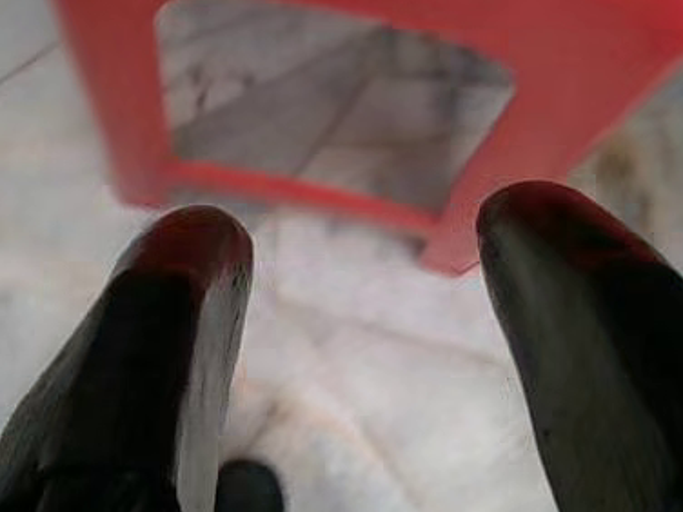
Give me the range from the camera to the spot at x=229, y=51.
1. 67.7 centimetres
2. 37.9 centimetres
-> 1. 67.7 centimetres
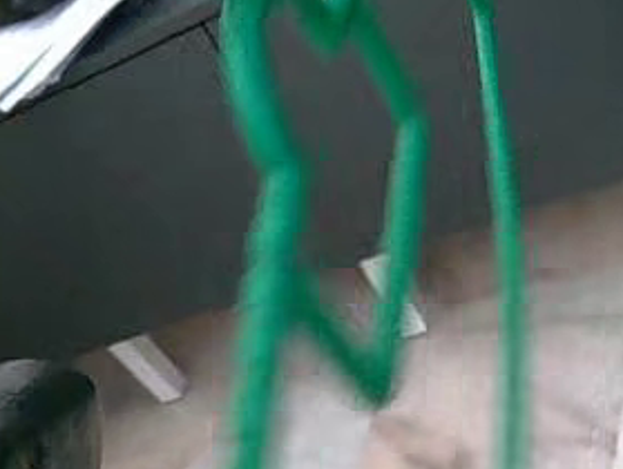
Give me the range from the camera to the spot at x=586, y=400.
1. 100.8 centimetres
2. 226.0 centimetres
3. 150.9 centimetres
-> 1. 100.8 centimetres
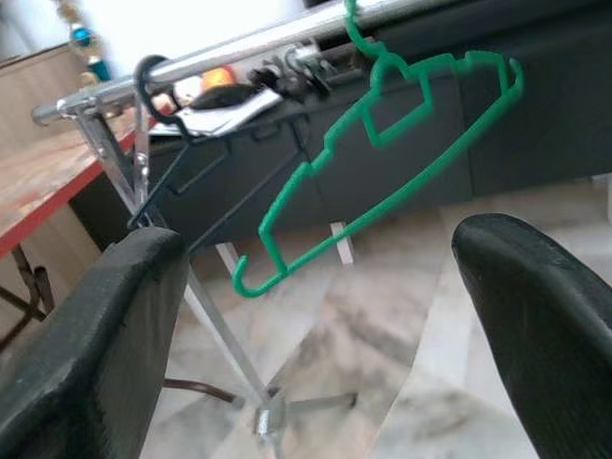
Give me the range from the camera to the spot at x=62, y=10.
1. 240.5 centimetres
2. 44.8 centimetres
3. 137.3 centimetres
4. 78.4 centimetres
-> 3. 137.3 centimetres
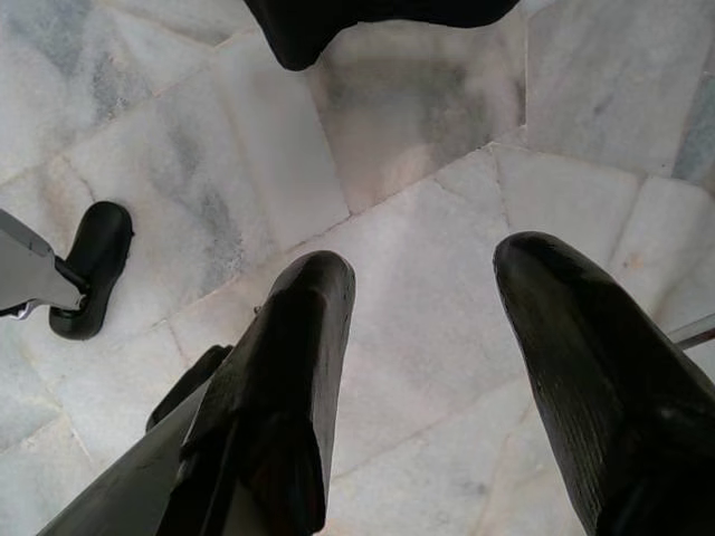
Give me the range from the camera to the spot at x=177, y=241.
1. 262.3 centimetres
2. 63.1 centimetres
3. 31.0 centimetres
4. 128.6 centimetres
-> 2. 63.1 centimetres
